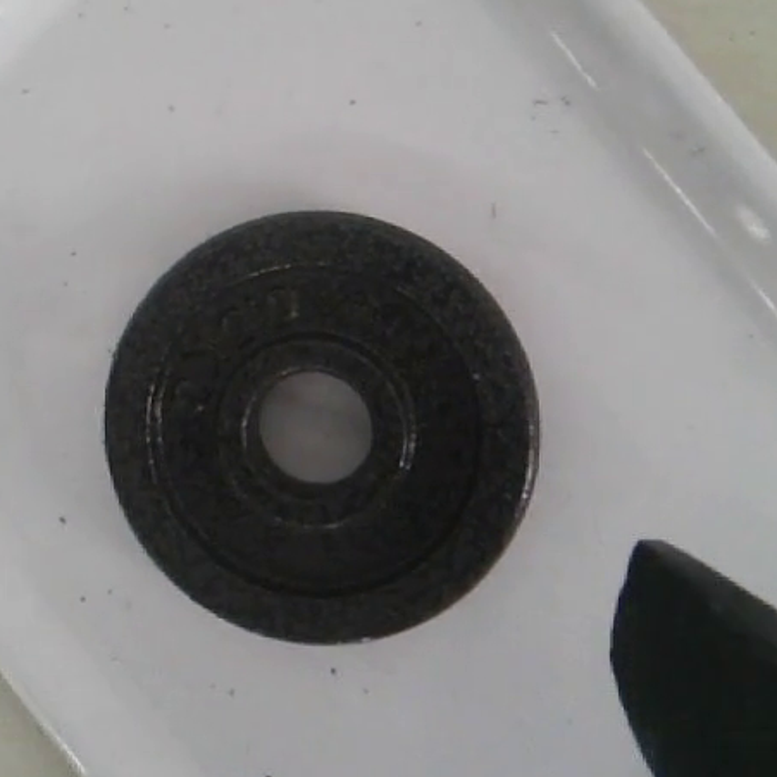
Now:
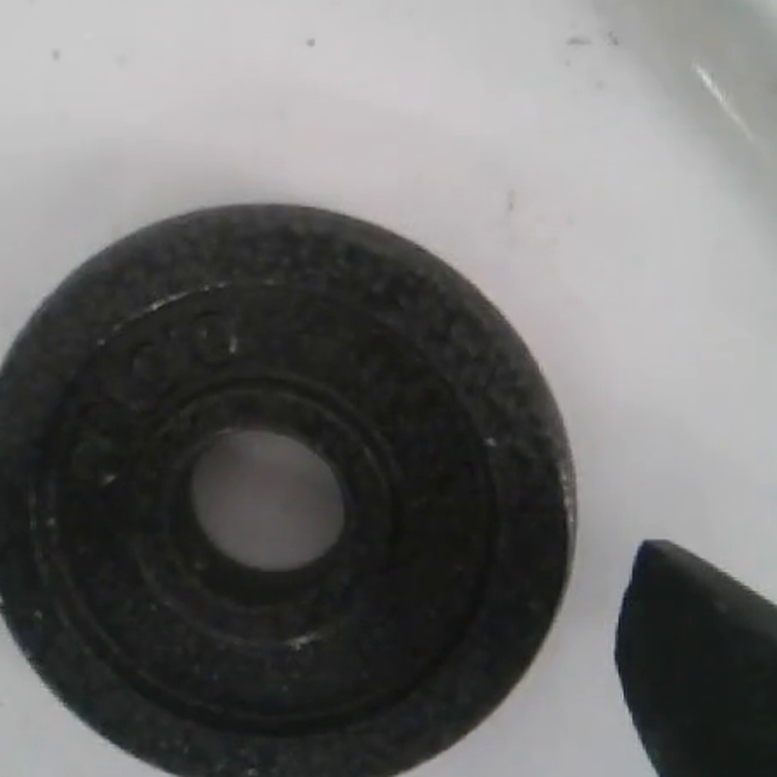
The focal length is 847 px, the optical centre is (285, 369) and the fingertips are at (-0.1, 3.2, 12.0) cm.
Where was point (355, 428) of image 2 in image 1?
[381, 369]
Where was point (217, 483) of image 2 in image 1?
[278, 417]
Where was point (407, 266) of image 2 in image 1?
[418, 252]
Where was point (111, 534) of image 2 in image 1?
[201, 450]
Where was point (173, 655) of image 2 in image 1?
[245, 538]
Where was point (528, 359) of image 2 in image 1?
[503, 318]
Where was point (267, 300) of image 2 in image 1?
[319, 278]
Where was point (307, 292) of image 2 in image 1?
[347, 271]
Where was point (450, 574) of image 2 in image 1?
[448, 477]
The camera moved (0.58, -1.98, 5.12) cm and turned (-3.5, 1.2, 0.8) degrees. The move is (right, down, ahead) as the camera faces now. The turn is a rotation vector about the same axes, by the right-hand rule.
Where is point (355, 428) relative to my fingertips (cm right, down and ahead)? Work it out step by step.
In image 1: (381, 369)
Lens distortion: small
With the camera's turn undone = (381, 369) rotated by (3.5, -1.2, -0.8) degrees = (363, 316)
Shift in y = 316 − 428 = -112 px
Pixels from centre = 316 − 369 = -53 px
Depth = (focal length × move down − pixels from centre × move ahead) / shift = (847 × (-1.98) − (-53) × 5.12) / (-112) = (-1677.06 − (-271.36)) / (-112) = -1405.7 / (-112) = 12.6 cm
Right of the camera = (x − centre x) × depth / focal length = (355 − 285) × 12.6 / 847 = 1.0 cm
Down from the camera = (y − centre y) × depth / focal length = (428 − 369) × 12.6 / 847 = 0.9 cm
Offset = (right, down, depth) − fingertips = (1.0, 0.9, 12.6) − (-0.1, 3.2, 12.0) = (1.1, -2.3, 0.6) cm
Would the fingertips close on that exact spot? no
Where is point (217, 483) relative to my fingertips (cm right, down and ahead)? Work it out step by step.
In image 1: (278, 417)
Lens distortion: small
With the camera's turn undone = (278, 417) rotated by (3.5, -1.2, -0.8) degrees = (261, 365)
Shift in y = 365 − 483 = -118 px
Pixels from centre = 365 − 369 = -4 px
Depth = (focal length × move down − pixels from centre × move ahead) / shift = (847 × (-1.98) − (-4) × 5.12) / (-118) = (-1677.06 − (-20.48)) / (-118) = -1656.58 / (-118) = 14.0 cm
Right of the camera = (x − centre x) × depth / focal length = (217 − 285) × 14.0 / 847 = -1.1 cm
Down from the camera = (y − centre y) × depth / focal length = (483 − 369) × 14.0 / 847 = 1.9 cm
Offset = (right, down, depth) − fingertips = (-1.1, 1.9, 14.0) − (-0.1, 3.2, 12.0) = (-1.0, -1.3, 2.0) cm
Would the fingertips close on that exact spot? no
